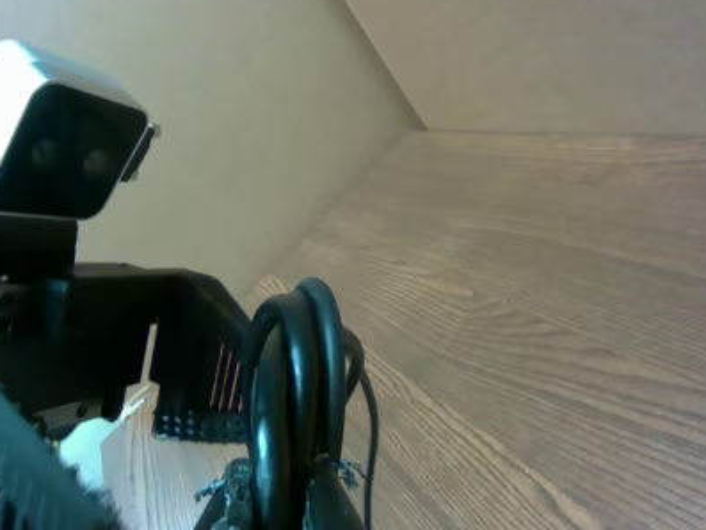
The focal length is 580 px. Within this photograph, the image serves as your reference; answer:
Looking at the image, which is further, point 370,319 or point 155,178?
point 155,178

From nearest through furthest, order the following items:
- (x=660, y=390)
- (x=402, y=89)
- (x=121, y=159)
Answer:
1. (x=121, y=159)
2. (x=660, y=390)
3. (x=402, y=89)

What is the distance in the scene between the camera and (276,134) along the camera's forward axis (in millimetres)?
1008

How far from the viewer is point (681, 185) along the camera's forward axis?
582 millimetres

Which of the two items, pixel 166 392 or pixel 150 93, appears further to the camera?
pixel 150 93

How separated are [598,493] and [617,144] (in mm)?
420

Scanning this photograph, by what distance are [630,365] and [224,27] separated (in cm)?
77.7

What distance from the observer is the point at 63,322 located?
0.578 ft

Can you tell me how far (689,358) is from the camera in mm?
450

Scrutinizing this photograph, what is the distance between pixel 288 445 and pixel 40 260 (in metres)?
0.14

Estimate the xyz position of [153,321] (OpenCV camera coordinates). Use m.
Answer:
(-0.077, 0.022, 0.215)

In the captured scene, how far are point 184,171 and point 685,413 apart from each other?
30.96 inches

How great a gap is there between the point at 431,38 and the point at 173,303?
0.74 meters

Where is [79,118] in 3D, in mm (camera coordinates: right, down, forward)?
(-76, -41, 154)

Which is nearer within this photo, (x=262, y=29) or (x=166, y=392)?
(x=166, y=392)

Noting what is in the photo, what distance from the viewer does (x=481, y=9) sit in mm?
720

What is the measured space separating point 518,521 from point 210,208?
72.4 cm

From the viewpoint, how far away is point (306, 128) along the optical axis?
1.03m

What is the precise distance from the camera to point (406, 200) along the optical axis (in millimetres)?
913

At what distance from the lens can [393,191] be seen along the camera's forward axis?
961 mm

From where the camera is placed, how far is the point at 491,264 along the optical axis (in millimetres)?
673

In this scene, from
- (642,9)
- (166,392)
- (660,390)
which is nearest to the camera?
(166,392)

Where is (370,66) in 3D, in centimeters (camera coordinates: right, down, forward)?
(2.9, -35.2, 104.0)
